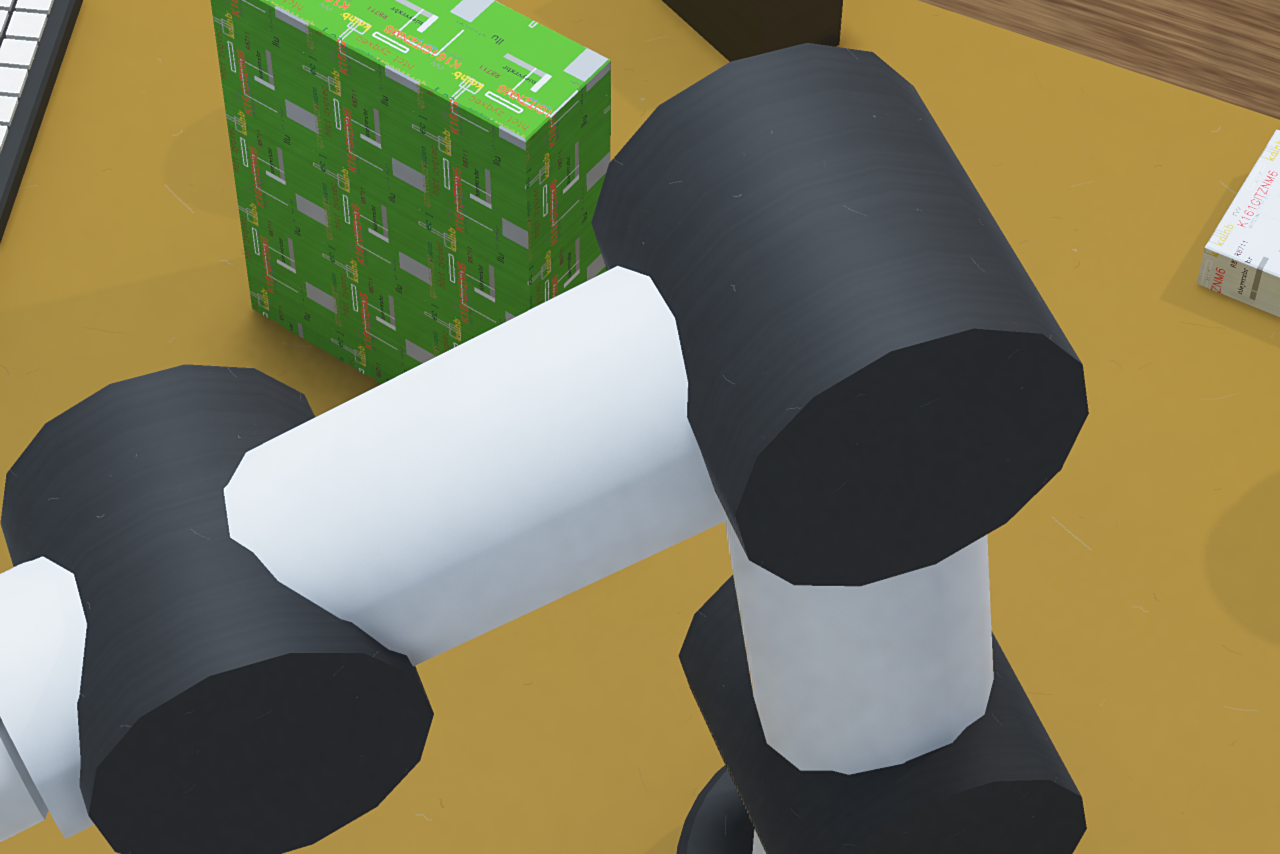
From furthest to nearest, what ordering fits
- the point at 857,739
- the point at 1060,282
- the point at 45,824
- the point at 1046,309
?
the point at 1060,282 > the point at 45,824 > the point at 857,739 > the point at 1046,309

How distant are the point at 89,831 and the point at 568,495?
402mm

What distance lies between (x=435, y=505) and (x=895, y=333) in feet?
0.502

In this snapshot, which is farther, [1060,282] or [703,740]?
[1060,282]

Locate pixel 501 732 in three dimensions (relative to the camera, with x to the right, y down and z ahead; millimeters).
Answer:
(-56, 123, 1216)

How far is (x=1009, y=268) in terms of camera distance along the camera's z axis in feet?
2.749

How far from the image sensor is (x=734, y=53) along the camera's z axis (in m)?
1.453

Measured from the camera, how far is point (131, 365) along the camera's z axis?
1336mm

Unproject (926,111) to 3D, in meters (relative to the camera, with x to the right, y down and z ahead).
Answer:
(0.085, -0.093, 0.892)

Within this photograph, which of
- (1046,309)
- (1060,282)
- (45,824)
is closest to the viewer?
(1046,309)

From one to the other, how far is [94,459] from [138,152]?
1.711 ft

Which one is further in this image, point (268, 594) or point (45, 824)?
point (45, 824)

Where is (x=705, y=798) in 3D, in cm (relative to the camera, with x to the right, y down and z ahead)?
(2.5, 14.2, 115.7)

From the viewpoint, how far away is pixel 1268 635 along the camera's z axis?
125.1 centimetres

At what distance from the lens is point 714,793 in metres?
1.158

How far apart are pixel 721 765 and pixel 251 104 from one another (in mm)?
332

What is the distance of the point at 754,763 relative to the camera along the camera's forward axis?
1042mm

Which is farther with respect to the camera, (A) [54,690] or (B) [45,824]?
(B) [45,824]

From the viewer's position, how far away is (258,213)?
1.298 m

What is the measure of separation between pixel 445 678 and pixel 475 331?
0.144m

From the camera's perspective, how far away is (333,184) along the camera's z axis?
49.04 inches

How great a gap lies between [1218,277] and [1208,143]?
95 millimetres

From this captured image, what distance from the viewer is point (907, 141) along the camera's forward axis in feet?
2.809
